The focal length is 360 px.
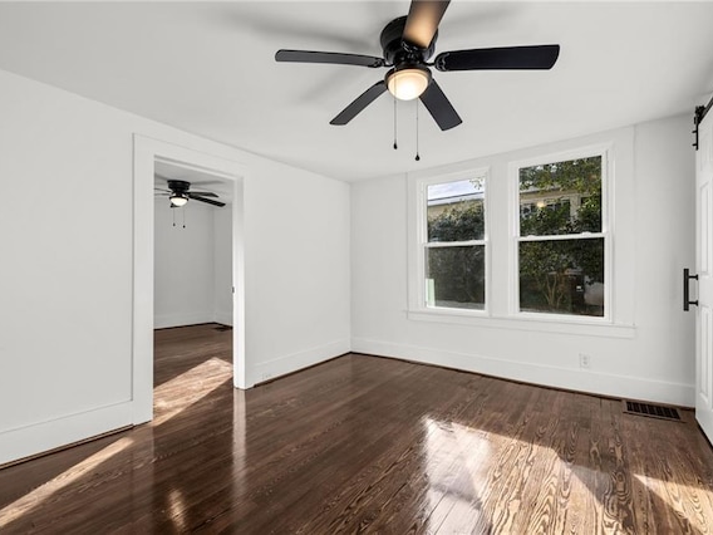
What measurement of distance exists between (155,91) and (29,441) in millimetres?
2502

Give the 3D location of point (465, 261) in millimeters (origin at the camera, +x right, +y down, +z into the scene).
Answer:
(1322, -68, 4465)

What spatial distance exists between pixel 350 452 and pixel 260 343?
1.87 m

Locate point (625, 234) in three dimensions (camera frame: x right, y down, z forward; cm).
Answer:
(248, -31, 341)

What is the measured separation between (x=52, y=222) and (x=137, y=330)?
0.99 meters

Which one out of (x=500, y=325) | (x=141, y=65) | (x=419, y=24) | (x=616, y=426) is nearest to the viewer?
(x=419, y=24)

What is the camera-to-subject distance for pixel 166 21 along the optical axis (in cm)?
183

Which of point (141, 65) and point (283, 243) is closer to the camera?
point (141, 65)

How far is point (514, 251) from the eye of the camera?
4.05 metres

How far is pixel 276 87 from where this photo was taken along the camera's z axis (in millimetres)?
2504

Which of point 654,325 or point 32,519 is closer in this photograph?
point 32,519

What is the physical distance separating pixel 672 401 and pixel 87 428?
473 centimetres

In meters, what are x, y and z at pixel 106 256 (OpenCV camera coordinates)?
(-1.92, -0.08, 2.72)

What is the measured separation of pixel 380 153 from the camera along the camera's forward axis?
400cm

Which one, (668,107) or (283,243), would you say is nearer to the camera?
(668,107)

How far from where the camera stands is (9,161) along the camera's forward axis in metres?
2.27

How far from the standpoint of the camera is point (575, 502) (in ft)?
6.35

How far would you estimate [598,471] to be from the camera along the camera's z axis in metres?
2.22

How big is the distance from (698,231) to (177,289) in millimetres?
8017

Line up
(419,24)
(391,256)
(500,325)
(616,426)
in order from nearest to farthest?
1. (419,24)
2. (616,426)
3. (500,325)
4. (391,256)

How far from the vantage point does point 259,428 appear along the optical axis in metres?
2.80

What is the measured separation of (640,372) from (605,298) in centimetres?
71

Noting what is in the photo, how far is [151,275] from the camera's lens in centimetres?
297
